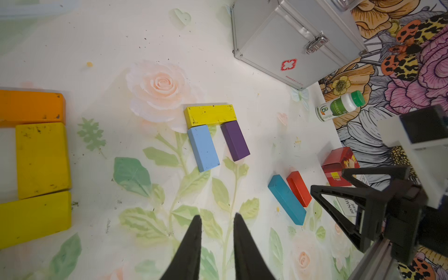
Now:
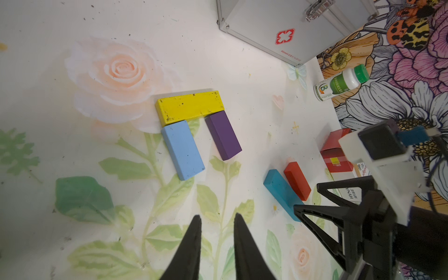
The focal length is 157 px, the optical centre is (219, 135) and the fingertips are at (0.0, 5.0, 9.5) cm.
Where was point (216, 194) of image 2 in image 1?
[227, 188]
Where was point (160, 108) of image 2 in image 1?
[188, 113]
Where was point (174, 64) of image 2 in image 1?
[199, 82]
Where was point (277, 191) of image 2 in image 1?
[279, 194]
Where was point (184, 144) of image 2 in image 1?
[205, 143]
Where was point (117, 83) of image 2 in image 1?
[158, 93]
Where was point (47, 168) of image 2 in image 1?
[110, 148]
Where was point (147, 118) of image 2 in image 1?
[177, 121]
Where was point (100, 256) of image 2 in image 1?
[140, 220]
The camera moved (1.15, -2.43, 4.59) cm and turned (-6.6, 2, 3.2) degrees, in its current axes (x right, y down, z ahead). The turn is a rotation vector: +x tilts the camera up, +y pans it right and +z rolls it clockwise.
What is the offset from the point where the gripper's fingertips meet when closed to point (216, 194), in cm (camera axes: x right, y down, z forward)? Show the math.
Match in image 1: (227, 188)
Lens distortion: small
Without the rotation = (227, 188) rotated by (6.6, -2, -3.2) degrees = (224, 168)
Parallax in y = 168 - 194 = -26 px
Pixels from centre = 168 - 135 = 33 px
Depth = (focal length · move down - pixels from centre · move ahead) / parallax = (157 · (-2.43) - 33 · 4.59) / (-26) = (-381.51 - 151.47) / (-26) = -532.98 / (-26) = 20.5 cm
Right of the camera ≈ -0.3 cm
Down from the camera ≈ 7.2 cm
From the fingertips = (right, down, depth) - fingertips = (-0.3, 7.2, 20.5) - (0.0, 5.0, 9.5) = (-0.3, 2.2, 11.0) cm
If I closed now, would that point be between the fingertips? no
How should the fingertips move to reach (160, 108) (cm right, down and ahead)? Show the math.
Match in image 1: (188, 113)
Lens distortion: small
Without the rotation = (188, 113) rotated by (6.6, -2, -3.2) degrees = (180, 96)
Parallax in x = 180 - 160 = 20 px
Pixels from centre = 180 - 219 = -39 px
Depth = (focal length · move right - pixels from centre · move ahead) / parallax = (157 · 1.15 - (-39) · 4.59) / 20 = (180.55 - (-179.01)) / 20 = 359.56 / 20 = 18.0 cm
Right of the camera ≈ -6.7 cm
Down from the camera ≈ -2.9 cm
From the fingertips = (right, down, depth) - fingertips = (-6.7, -2.9, 18.0) - (0.0, 5.0, 9.5) = (-6.7, -7.9, 8.5) cm
If I closed now, would that point be between the fingertips? no
